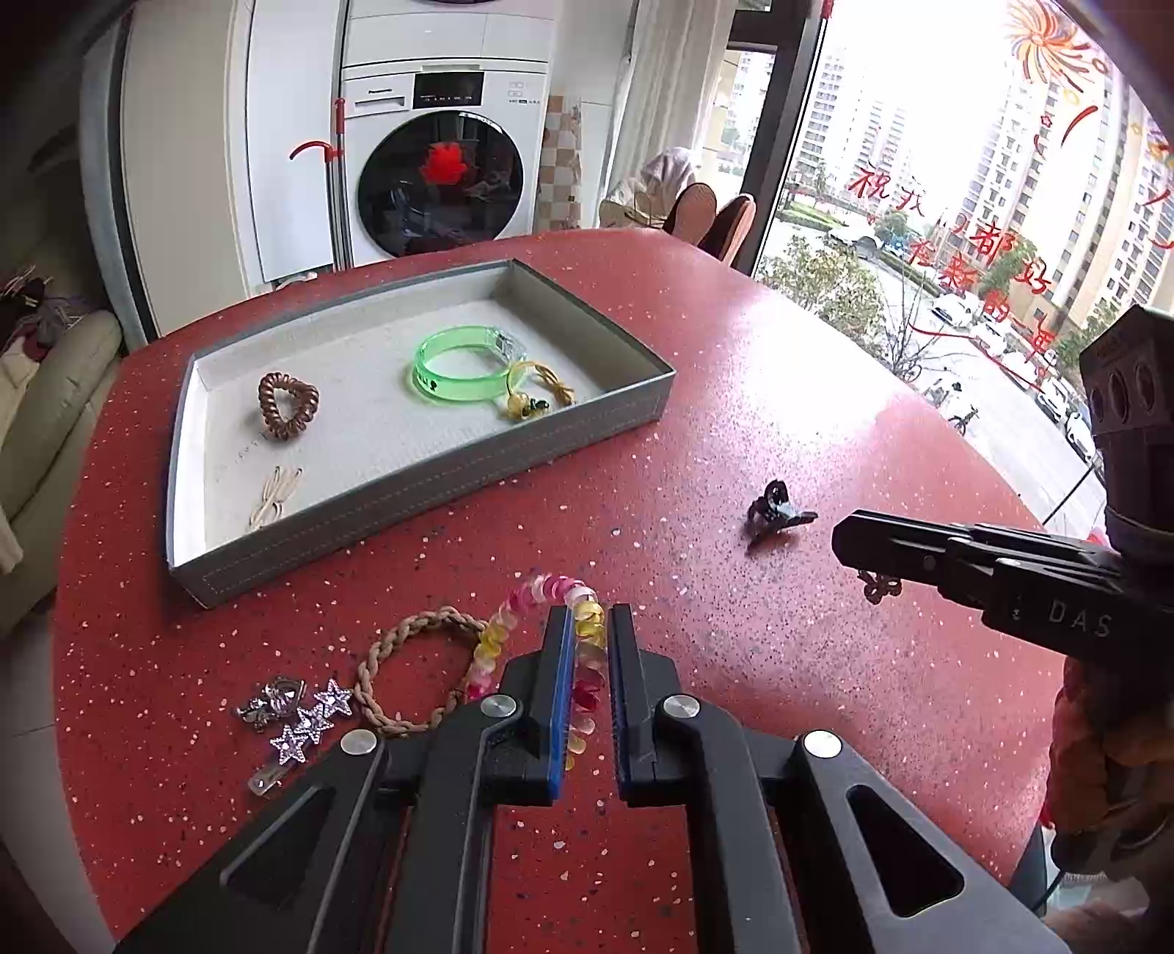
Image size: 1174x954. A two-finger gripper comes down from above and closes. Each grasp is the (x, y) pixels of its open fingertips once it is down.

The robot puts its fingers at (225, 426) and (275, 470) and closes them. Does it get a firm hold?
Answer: No

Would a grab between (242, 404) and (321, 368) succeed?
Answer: No

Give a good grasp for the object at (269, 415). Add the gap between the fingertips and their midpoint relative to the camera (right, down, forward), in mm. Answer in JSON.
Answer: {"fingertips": [[255, 440], [324, 385]], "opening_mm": 62, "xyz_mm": [-189, -57, 235]}

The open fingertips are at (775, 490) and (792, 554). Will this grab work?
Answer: Yes

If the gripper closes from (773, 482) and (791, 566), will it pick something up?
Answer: Yes

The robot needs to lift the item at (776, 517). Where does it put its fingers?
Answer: [[742, 489], [817, 550]]

